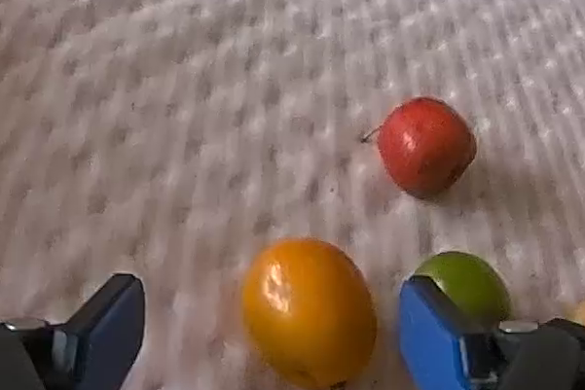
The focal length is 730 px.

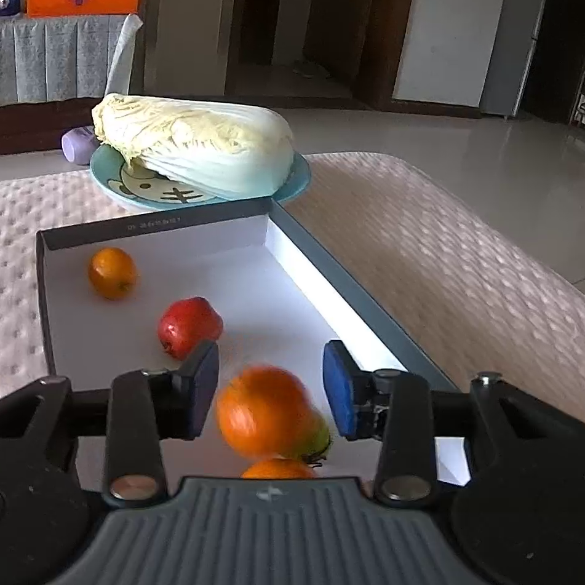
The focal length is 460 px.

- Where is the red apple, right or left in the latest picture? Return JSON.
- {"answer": "left"}
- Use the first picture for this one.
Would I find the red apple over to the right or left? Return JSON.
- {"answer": "right"}
